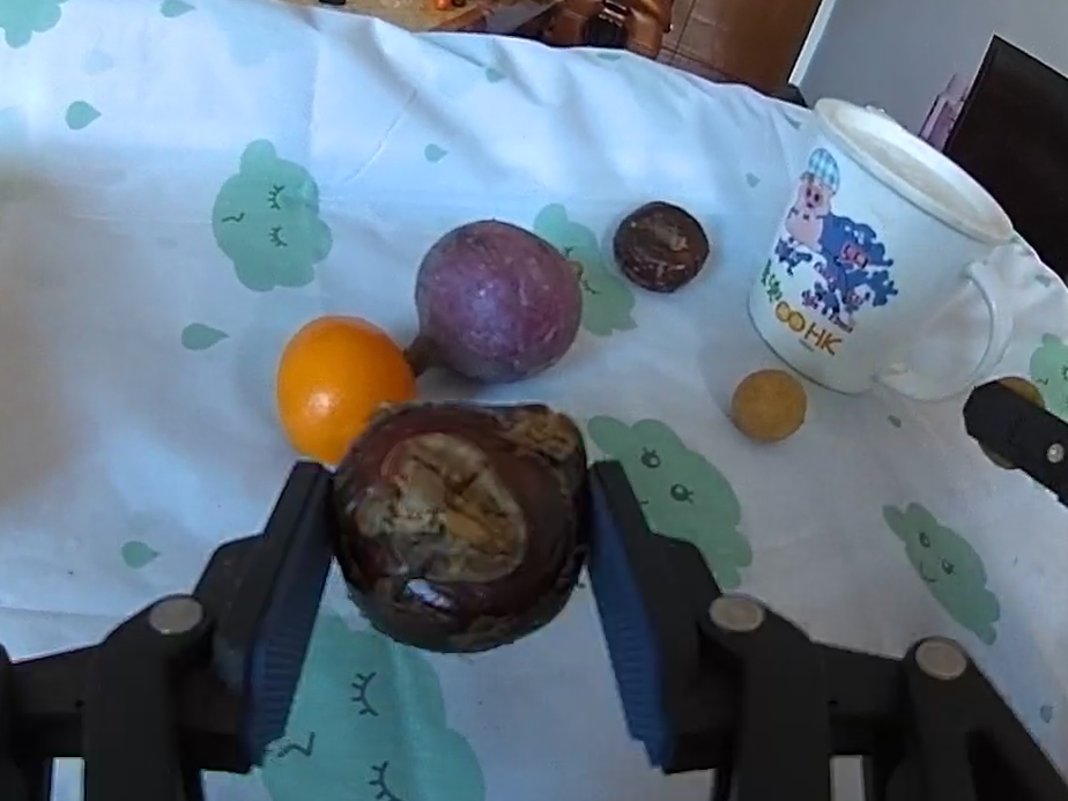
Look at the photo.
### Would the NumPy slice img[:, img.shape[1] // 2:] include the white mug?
yes

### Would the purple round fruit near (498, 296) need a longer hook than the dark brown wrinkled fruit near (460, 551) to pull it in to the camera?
yes

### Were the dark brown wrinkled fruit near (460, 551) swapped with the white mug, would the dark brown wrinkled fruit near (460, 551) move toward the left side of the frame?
no

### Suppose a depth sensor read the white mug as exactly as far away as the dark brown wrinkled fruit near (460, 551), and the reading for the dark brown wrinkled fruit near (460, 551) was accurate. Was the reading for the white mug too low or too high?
too low

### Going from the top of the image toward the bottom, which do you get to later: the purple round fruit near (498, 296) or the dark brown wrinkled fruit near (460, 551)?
the dark brown wrinkled fruit

